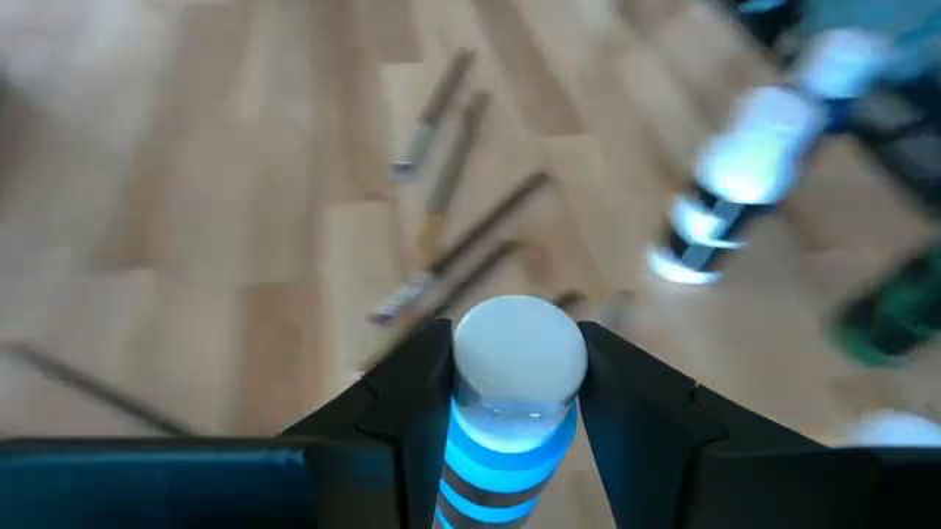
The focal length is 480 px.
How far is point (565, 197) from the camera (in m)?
0.287
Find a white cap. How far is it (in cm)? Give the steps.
Location: (841, 65)
Endpoints: (812, 42), (870, 81)
Apparent size = sqrt((870 - 812)^2 + (81 - 42)^2) = 70 px
Physical size ≈ 3.2 cm
Depth = focal length * physical size / apparent size = 480 * 3.2 / 70 = 21.9 cm
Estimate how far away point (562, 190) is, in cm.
29.0
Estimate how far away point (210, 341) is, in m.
0.218
